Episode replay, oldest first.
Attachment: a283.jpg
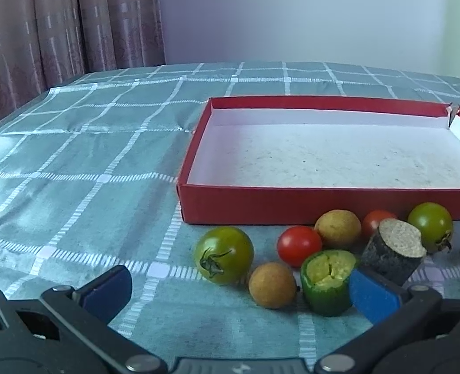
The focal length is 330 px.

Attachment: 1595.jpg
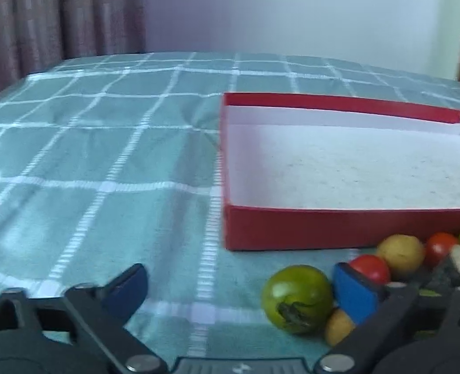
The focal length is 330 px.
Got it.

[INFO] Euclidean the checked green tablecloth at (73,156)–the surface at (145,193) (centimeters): 10.3
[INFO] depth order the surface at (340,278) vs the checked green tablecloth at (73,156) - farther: checked green tablecloth at (73,156)
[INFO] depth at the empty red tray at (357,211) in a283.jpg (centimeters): 22.2
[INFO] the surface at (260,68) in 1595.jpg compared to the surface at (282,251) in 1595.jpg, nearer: surface at (282,251) in 1595.jpg
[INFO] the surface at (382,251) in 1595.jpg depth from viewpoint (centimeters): 17.7
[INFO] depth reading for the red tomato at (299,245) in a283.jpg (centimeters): 19.7
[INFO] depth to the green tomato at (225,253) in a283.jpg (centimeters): 18.2
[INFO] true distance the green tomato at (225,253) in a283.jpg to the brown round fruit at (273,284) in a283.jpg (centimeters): 3.2
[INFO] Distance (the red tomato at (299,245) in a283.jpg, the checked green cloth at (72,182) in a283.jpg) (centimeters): 22.8
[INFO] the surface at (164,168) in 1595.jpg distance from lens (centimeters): 27.7
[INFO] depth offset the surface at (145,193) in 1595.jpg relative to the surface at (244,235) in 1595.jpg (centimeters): 5.2
